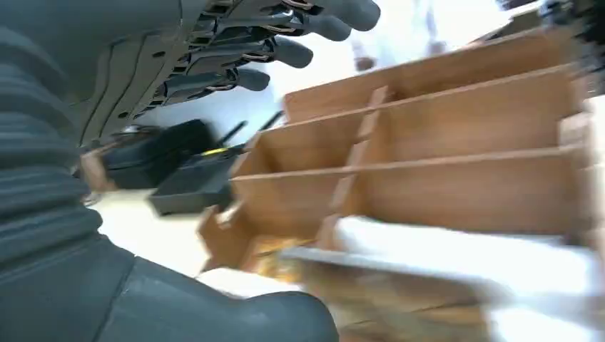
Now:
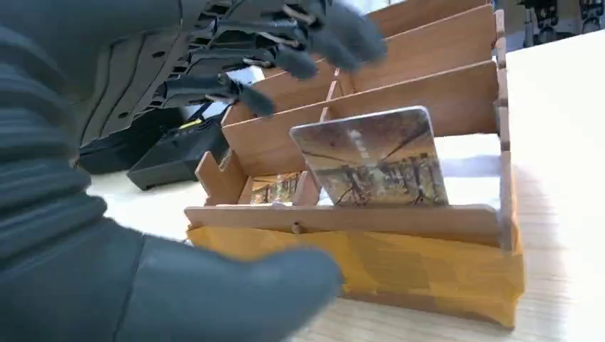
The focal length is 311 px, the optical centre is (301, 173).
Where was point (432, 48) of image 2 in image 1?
[489, 113]
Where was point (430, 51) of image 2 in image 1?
[486, 116]
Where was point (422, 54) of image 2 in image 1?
[475, 118]
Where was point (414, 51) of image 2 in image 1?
[465, 114]
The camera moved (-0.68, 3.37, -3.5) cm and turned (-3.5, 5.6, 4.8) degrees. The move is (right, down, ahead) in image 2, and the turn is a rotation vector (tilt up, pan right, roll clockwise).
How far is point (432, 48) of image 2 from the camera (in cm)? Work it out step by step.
Same point in image 1: (489, 113)
Lens distortion: small
Corrected for the turn = (489, 113) rotated by (3.5, -5.6, -4.8) degrees = (446, 83)
Parallax in y = 83 - 48 = 35 px
Pixels from centre = 83 - 173 = -90 px
Depth = (focal length · move down - pixels from centre · move ahead) / parallax = (311 · 3.37 - (-90) · (-3.5)) / 35 = (1048.07 - 315) / 35 = 733.07 / 35 = 20.9 cm
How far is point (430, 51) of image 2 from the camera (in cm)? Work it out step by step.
Same point in image 1: (486, 116)
Lens distortion: small
Corrected for the turn = (486, 116) rotated by (3.5, -5.6, -4.8) degrees = (443, 86)
Parallax in y = 86 - 51 = 35 px
Pixels from centre = 86 - 173 = -87 px
Depth = (focal length · move down - pixels from centre · move ahead) / parallax = (311 · 3.37 - (-87) · (-3.5)) / 35 = (1048.07 - 304.5) / 35 = 743.57 / 35 = 21.2 cm
